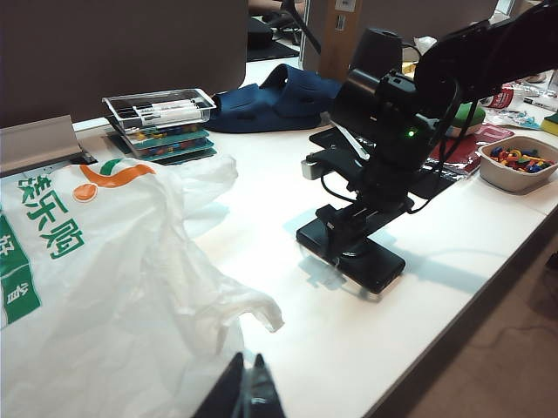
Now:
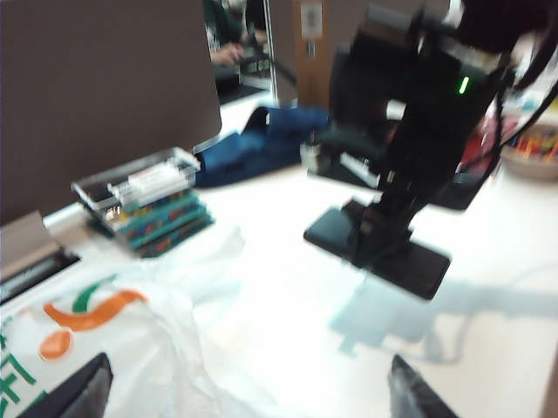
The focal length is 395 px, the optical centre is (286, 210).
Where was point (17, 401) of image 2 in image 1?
[53, 220]
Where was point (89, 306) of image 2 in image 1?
[113, 171]
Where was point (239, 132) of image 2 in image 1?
[258, 84]
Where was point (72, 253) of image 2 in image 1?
[91, 157]
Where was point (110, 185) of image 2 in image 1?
[135, 107]
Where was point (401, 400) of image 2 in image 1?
on the gripper
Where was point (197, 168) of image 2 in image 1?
[212, 106]
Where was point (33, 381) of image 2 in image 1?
[66, 211]
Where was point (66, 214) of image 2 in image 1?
[92, 125]
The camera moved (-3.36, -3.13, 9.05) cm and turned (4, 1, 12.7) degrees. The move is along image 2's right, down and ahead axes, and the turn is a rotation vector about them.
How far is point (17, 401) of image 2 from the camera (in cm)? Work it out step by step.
Match in image 1: (53, 220)
Lens distortion: small
Corrected for the turn = (53, 220) rotated by (-4, -1, -12.7) degrees = (53, 301)
Shift in y = 301 − 401 = -100 px
Pixels from centre = 301 − 210 = 91 px
Depth = (focal length × move down − pixels from centre × move ahead) / shift = (395 × (-3.13) − 91 × 9.05) / (-100) = (-1236.35 − 823.55) / (-100) = -2059.9 / (-100) = 20.6 cm
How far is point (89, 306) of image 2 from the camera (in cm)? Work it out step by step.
Match in image 1: (113, 171)
Lens distortion: small
Corrected for the turn = (113, 171) rotated by (-4, -1, -12.7) degrees = (104, 238)
Shift in y = 238 − 306 = -68 px
Pixels from centre = 238 − 210 = 28 px
Depth = (focal length × move down − pixels from centre × move ahead) / shift = (395 × (-3.13) − 28 × 9.05) / (-68) = (-1236.35 − 253.4) / (-68) = -1489.75 / (-68) = 21.9 cm
